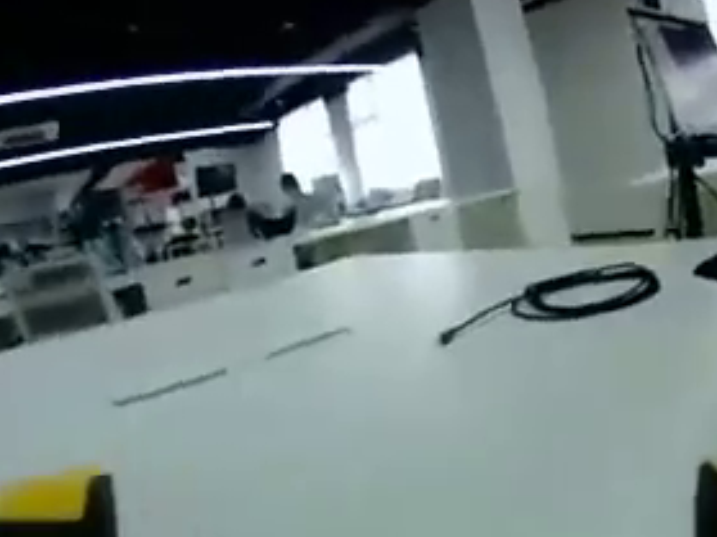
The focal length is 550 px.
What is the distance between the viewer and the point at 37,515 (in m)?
0.082

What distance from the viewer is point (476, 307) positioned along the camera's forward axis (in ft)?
2.085

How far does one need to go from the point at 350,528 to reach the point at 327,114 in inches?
253.96

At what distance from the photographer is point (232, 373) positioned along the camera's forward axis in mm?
563

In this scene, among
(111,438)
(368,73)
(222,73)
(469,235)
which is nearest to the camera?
(111,438)

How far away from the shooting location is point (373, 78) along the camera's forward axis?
604.0 centimetres

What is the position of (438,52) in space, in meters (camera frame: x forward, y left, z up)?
(4.613, -0.713, 1.964)

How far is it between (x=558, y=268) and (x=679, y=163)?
358 millimetres

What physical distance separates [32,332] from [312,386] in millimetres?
1987

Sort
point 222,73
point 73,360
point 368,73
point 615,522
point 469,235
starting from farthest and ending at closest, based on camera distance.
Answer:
point 368,73 → point 222,73 → point 469,235 → point 73,360 → point 615,522

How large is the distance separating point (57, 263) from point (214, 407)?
6.040 feet

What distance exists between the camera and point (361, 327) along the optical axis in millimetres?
657

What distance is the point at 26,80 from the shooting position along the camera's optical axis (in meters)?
4.107

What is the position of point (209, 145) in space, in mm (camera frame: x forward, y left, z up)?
(6464, 1882, 1515)

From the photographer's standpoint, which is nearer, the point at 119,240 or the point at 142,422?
the point at 142,422

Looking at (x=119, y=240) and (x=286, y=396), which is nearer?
(x=286, y=396)

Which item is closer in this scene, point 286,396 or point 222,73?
point 286,396

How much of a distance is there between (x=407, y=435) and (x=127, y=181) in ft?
21.475

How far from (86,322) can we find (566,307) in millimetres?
2004

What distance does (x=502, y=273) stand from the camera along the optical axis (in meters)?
0.808

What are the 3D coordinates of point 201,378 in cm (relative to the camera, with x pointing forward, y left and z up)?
(55.1, 16.7, -11.9)

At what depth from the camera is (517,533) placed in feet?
0.687

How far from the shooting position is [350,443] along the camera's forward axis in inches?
13.44
